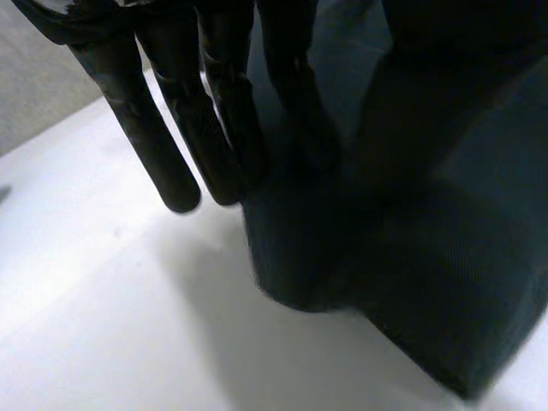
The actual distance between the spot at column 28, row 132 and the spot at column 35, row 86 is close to 3.3 inches.
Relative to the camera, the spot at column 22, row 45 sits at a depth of 22.0 inches.
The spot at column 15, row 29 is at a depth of 21.6 inches.
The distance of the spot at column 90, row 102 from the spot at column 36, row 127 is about 4.1 inches.
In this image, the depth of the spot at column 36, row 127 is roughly 23.9 inches.
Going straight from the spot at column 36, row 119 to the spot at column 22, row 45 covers 4.7 inches.
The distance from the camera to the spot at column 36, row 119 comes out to 23.7 inches.
